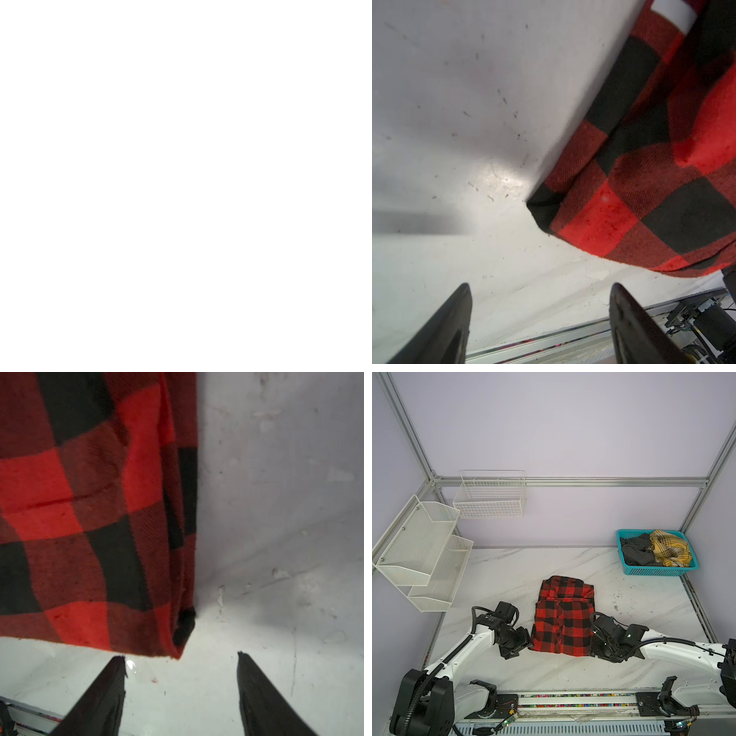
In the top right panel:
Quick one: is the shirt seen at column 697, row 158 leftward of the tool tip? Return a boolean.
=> False
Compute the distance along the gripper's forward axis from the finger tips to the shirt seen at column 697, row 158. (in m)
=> I'd say 0.018 m.
